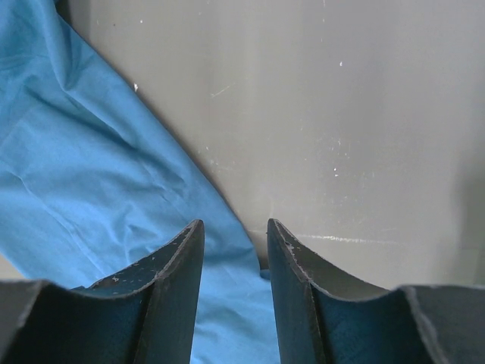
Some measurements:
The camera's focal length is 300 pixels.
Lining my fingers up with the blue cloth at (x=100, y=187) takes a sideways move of 119 millimeters left.
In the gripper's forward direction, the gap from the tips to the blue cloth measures 82 millimeters.
